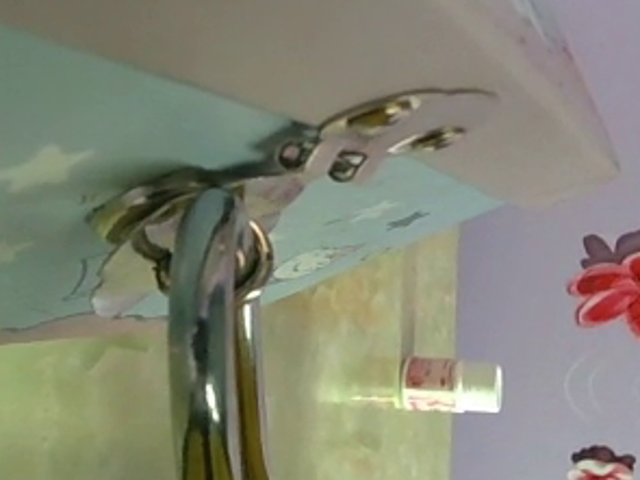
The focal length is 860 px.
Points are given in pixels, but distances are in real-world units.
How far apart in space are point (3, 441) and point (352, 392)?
241 millimetres

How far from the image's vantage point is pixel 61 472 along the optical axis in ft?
0.639

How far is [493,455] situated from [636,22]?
0.368m

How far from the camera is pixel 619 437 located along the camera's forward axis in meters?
0.637

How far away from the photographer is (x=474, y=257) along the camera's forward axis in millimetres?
705

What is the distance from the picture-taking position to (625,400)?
642mm

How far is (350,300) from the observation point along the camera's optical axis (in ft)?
1.316

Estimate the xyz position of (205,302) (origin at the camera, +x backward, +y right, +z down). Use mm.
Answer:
(-69, -9, 5)

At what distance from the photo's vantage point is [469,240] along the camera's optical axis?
0.710 meters

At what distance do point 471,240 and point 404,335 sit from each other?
23.9cm

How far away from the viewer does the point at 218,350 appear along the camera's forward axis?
69 mm

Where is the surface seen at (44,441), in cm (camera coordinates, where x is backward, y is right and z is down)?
(-18.9, -6.2, 4.6)

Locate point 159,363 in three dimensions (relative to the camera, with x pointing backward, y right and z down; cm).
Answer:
(-23.7, -4.5, 3.5)

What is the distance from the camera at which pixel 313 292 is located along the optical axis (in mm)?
353

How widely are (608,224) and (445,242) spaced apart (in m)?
0.158

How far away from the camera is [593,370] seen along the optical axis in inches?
25.77
